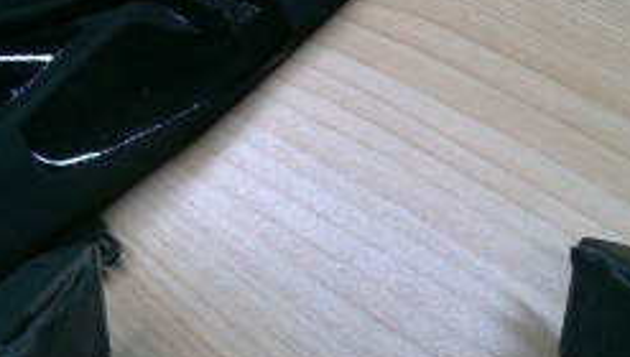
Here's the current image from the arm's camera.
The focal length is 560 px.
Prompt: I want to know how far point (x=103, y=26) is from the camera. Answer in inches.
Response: 4.7 inches

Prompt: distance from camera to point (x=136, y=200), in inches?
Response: 4.3 inches

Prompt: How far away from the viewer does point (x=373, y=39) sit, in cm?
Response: 14.7 centimetres

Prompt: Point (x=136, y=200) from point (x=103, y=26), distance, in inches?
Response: 1.5 inches

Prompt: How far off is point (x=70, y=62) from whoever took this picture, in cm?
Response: 11.2 centimetres

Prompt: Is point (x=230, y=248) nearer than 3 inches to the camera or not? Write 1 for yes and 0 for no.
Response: 0

